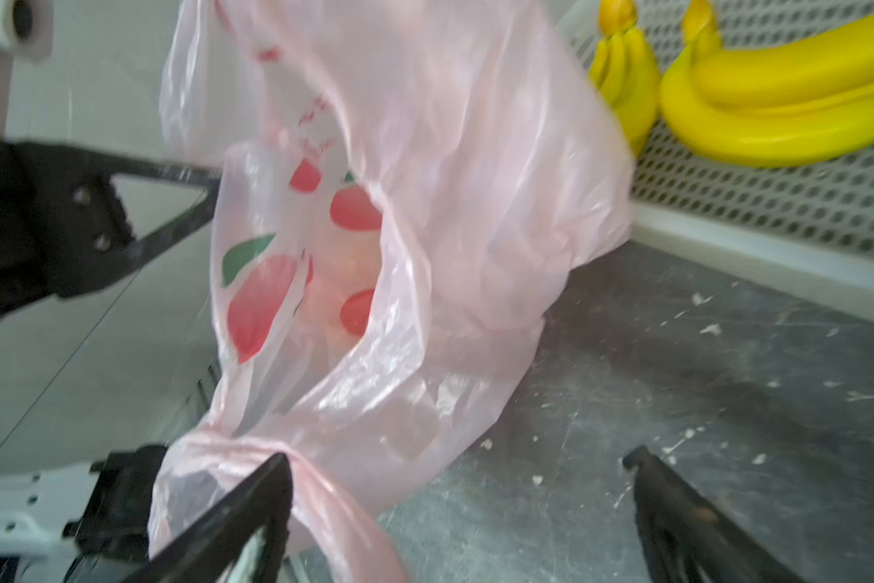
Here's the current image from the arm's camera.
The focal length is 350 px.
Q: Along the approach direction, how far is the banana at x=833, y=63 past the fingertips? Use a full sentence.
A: Moving straight along its axis, the tool tip reaches the level of the banana at x=833, y=63 after 18.3 cm.
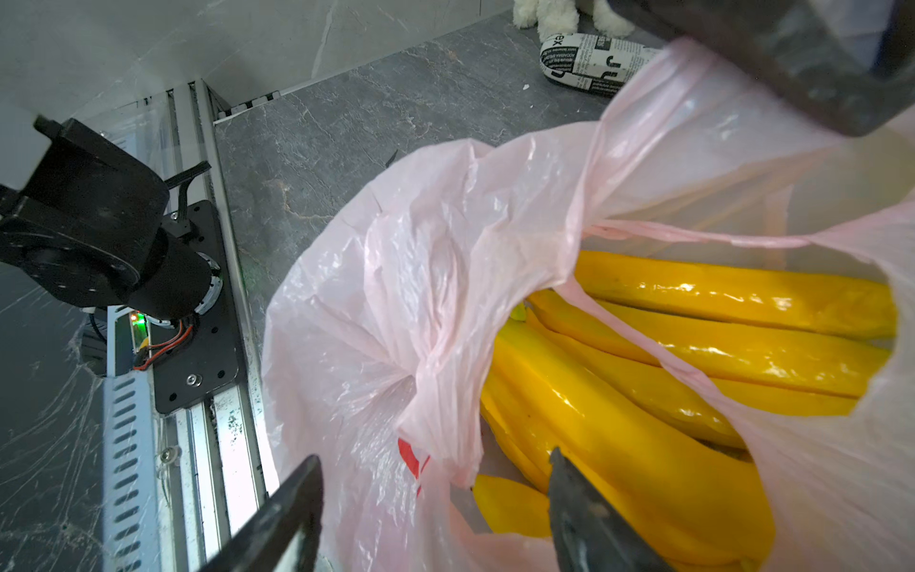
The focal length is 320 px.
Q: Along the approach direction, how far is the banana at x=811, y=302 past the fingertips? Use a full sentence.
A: Moving straight along its axis, the tool tip reaches the level of the banana at x=811, y=302 after 6.7 cm.
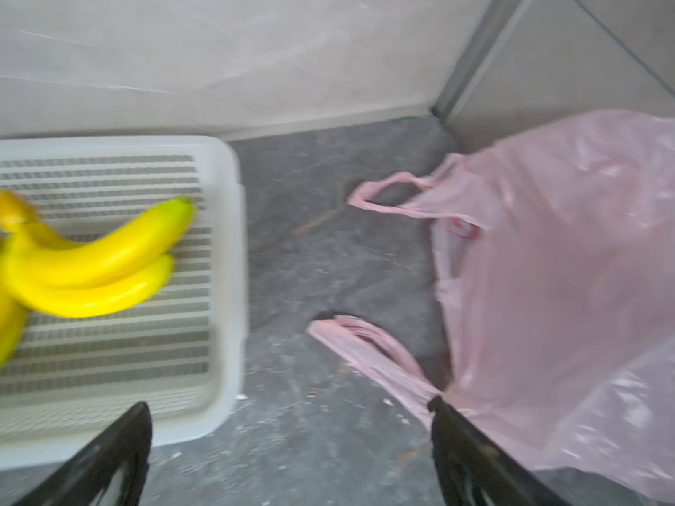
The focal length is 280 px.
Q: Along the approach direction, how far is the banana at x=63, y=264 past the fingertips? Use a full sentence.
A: Moving straight along its axis, the tool tip reaches the level of the banana at x=63, y=264 after 15.5 cm.
